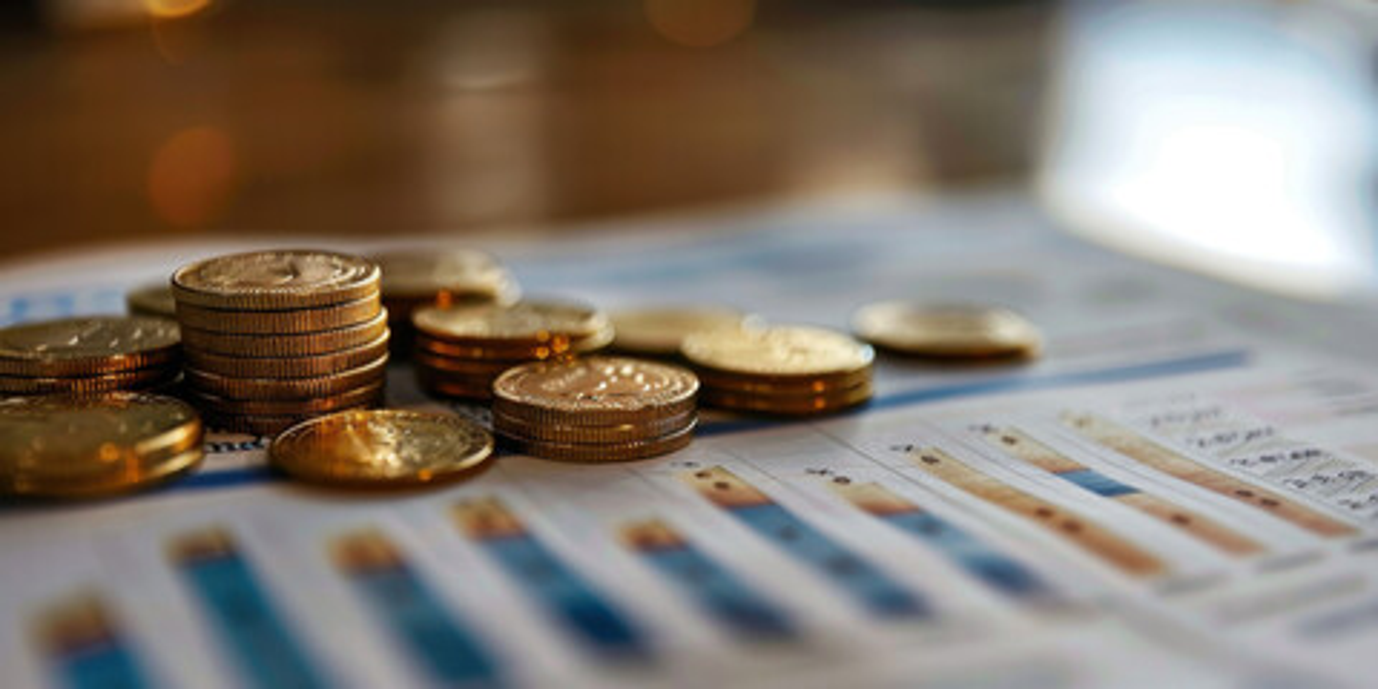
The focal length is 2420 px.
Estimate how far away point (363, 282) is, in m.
0.276
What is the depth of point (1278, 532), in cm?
24.8
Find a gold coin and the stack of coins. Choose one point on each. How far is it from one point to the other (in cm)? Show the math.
Gold coin: pixel (383, 449), depth ≈ 26.3 cm
Stack of coins: pixel (282, 337), depth ≈ 27.1 cm
Gap in the image plane ≈ 1.7 cm
Depth gap = 27.1 − 26.3 = 0.8 cm
Straight-line distance = √(gap in the image plane² + depth gap²) = √(1.7² + 0.8²) = 1.9 cm
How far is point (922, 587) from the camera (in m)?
0.235
